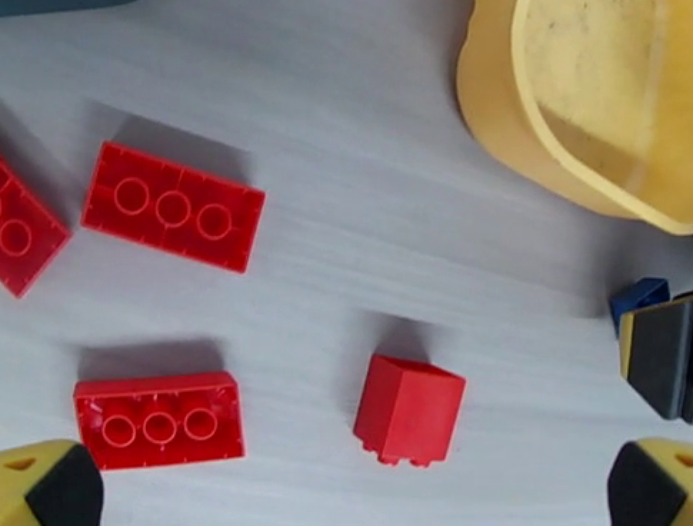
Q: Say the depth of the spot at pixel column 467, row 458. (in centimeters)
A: Around 29.3 cm
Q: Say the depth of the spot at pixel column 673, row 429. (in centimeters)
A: Around 36.2 cm
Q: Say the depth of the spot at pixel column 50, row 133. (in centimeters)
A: Around 21.0 cm
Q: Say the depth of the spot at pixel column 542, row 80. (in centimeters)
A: Around 29.4 cm
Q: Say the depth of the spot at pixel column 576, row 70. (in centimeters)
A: Around 30.3 cm
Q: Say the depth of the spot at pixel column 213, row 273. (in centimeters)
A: Around 23.9 cm
